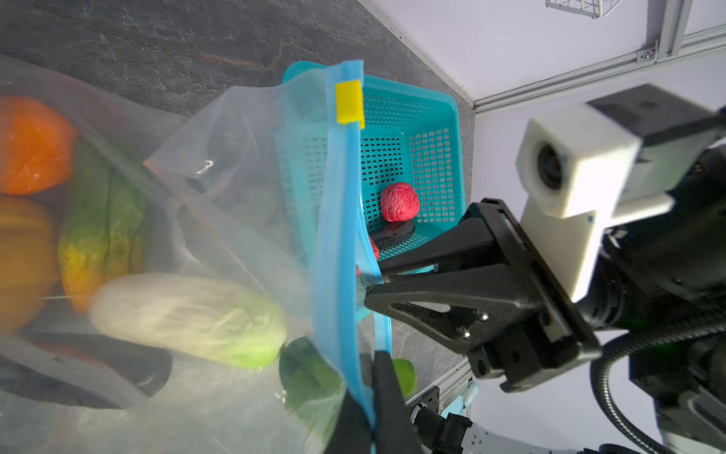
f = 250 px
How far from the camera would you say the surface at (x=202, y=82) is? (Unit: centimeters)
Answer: 27
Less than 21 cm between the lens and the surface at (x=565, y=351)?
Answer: Yes
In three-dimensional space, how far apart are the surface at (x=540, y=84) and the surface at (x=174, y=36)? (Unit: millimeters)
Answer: 804
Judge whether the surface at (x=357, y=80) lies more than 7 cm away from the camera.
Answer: Yes
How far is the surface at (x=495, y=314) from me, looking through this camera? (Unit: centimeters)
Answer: 13
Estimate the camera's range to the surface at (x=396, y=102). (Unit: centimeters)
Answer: 37
